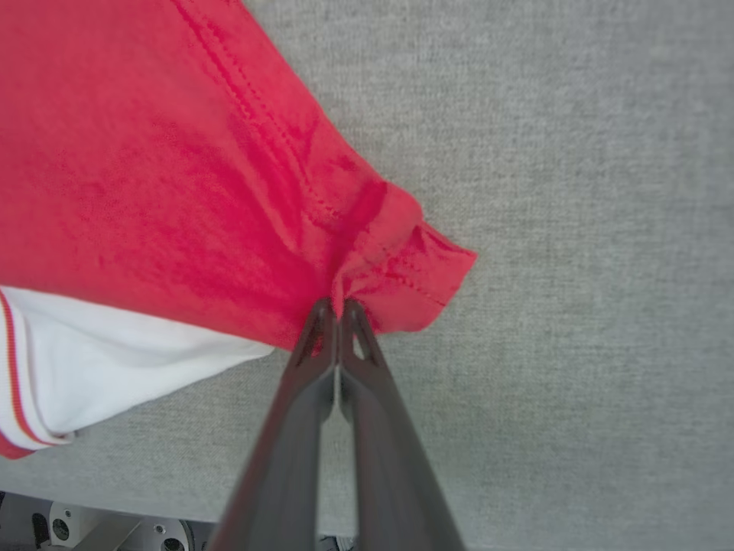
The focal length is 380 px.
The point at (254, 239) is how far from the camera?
Around 4.3 in.
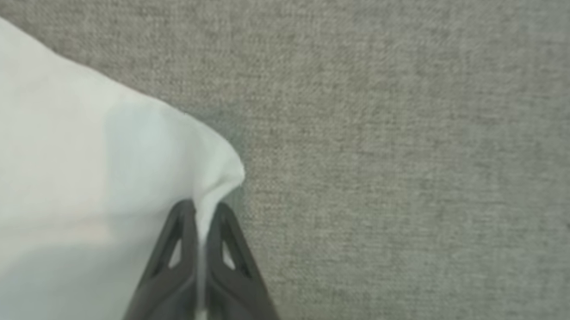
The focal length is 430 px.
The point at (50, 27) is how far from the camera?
Around 3.5 in.
